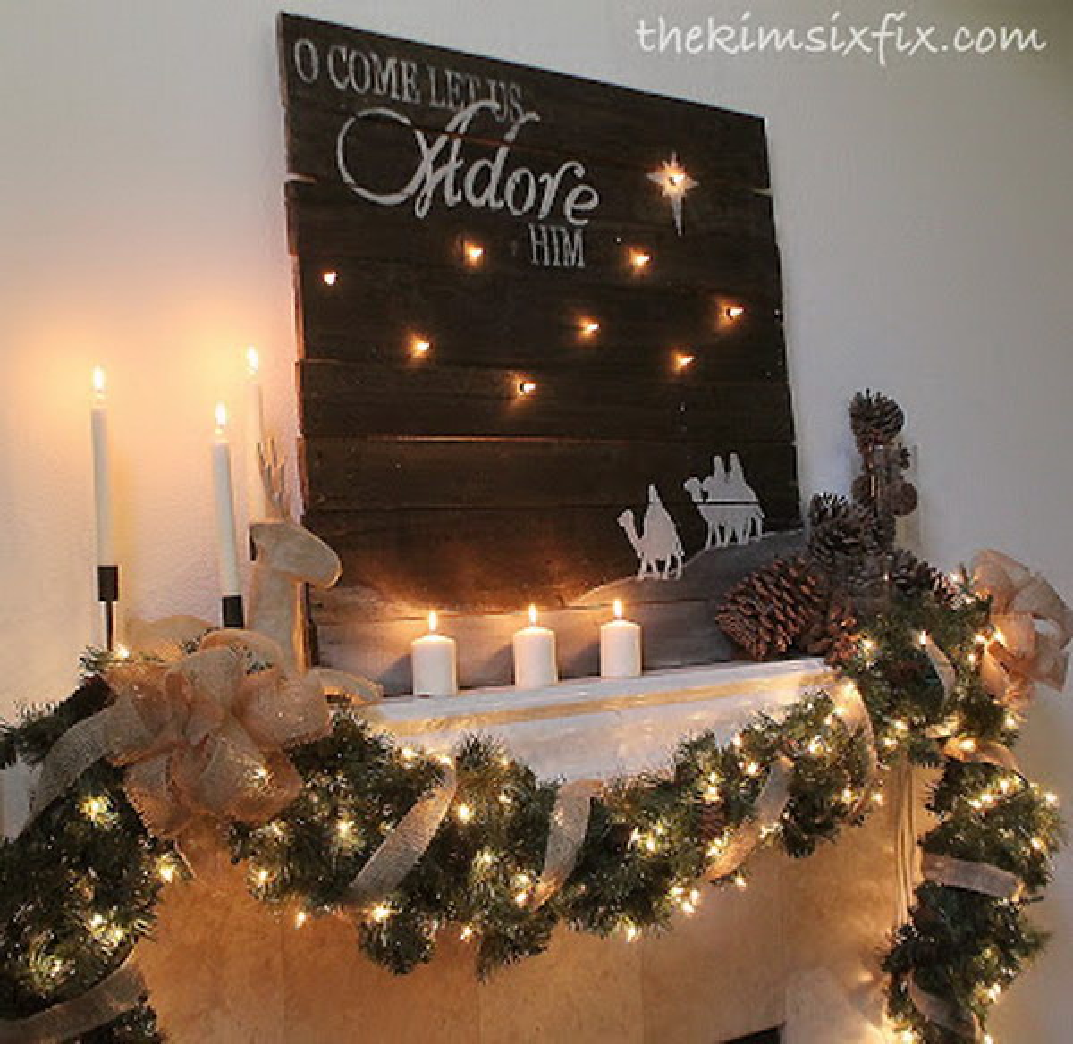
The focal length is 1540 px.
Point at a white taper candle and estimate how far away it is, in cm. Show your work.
Position in the image: (102, 474)
Endpoints: (97, 367), (106, 564)
Size in the image = √((106 - 97)² + (564 - 367)²) = 197 px
Actual size ≈ 25.2 cm
Distance = focal length · actual size / size in the image = 1540 · 25.2 / 197 = 197.0 cm
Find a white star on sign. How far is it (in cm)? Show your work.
Position in the image: (673, 185)
Endpoints: (671, 154), (680, 235)
Size in the image = √((680 - 671)² + (235 - 154)²) = 81 px
Actual size ≈ 13.4 cm
Distance = focal length · actual size / size in the image = 1540 · 13.4 / 81 = 254.8 cm
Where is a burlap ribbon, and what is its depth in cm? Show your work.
Position in the image: (199, 735)
Endpoints: (42, 774), (324, 703)
Size in the image = √((324 - 42)² + (774 - 703)²) = 291 px
Actual size ≈ 33.2 cm
Distance = focal length · actual size / size in the image = 1540 · 33.2 / 291 = 175.7 cm
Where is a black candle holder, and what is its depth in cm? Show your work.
Position in the image: (108, 601)
Endpoints: (108, 565), (109, 651)
Size in the image = √((109 - 108)² + (651 - 565)²) = 86 px
Actual size ≈ 10.9 cm
Distance = focal length · actual size / size in the image = 1540 · 10.9 / 86 = 195.2 cm
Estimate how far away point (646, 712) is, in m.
2.192
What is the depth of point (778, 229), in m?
2.674
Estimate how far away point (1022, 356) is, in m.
2.942
